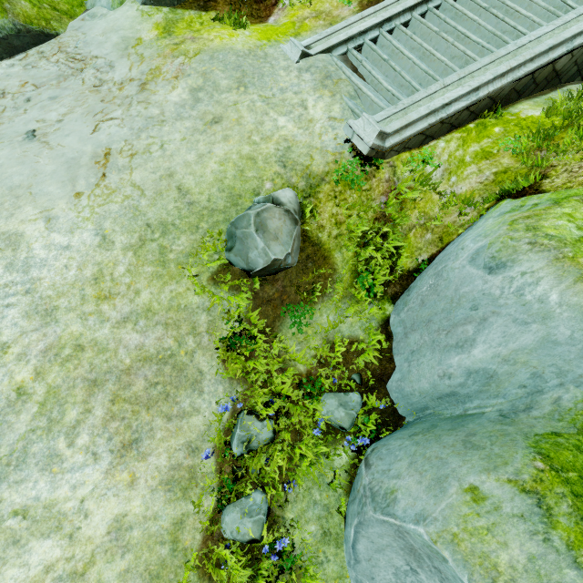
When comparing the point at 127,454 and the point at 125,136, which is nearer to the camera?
the point at 127,454

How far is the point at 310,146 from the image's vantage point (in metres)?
5.17

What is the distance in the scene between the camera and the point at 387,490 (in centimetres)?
317

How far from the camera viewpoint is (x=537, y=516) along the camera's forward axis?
7.91ft

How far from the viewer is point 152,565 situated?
11.7ft

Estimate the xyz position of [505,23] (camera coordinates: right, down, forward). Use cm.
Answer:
(421, -528, 574)

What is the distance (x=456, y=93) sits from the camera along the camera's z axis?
5020 millimetres

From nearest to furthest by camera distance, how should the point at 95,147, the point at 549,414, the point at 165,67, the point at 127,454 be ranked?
the point at 549,414 → the point at 127,454 → the point at 95,147 → the point at 165,67

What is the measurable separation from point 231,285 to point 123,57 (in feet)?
16.4

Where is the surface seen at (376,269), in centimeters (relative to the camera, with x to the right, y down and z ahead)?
(154, -40, 528)

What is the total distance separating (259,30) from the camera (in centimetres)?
600

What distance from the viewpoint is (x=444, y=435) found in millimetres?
3400

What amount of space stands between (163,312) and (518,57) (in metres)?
7.42

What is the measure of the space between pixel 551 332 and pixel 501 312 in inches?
19.6

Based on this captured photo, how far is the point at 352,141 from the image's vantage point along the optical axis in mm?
5215

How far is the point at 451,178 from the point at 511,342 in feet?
11.2

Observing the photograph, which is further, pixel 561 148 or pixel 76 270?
pixel 561 148

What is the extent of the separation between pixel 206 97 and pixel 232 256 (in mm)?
3132

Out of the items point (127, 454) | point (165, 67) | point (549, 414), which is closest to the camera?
point (549, 414)

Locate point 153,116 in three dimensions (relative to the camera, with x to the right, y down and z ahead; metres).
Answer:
(-2.35, -2.99, 4.96)

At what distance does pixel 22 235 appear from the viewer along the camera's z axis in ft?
13.8

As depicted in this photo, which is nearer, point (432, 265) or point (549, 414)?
point (549, 414)

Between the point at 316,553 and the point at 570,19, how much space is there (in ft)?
32.3
